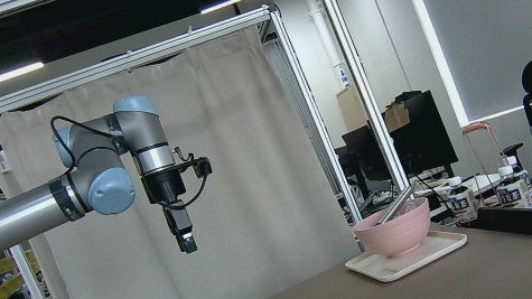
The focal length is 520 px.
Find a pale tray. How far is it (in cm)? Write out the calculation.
Location: (384, 269)
Edge pixels: (359, 273), (466, 238)
Span in pixels = √((466 - 359)² + (273 - 238)²) = 113 px
Actual span ≈ 25.0 cm
Depth = focal length · actual span / span in pixels = 520 · 25.0 / 113 = 115.0 cm
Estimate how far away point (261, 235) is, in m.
1.979
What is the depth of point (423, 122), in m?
2.240
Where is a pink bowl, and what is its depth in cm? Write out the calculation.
Location: (392, 239)
Edge pixels: (362, 243), (429, 218)
Span in pixels = √((429 - 362)² + (243 - 218)²) = 72 px
Actual span ≈ 17.0 cm
Depth = focal length · actual span / span in pixels = 520 · 17.0 / 72 = 122.8 cm
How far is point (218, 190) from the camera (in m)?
1.954
